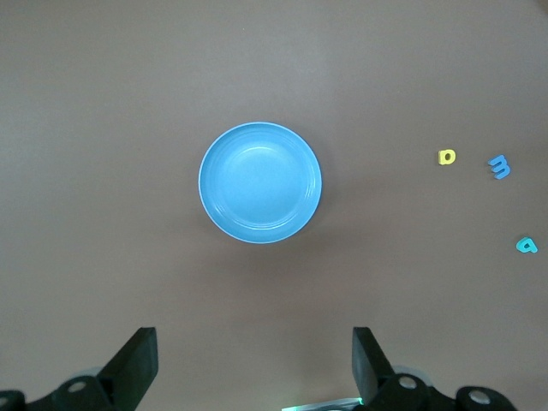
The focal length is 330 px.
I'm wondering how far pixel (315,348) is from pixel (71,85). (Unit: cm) 61.4 centimetres
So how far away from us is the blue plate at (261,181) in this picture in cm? 54.7 centimetres
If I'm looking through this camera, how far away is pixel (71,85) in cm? 51.8 centimetres
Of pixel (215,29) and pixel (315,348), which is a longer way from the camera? Pixel (315,348)
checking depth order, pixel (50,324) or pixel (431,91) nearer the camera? Pixel (431,91)
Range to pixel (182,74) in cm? 51.4 centimetres
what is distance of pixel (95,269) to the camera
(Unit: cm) 58.8 centimetres
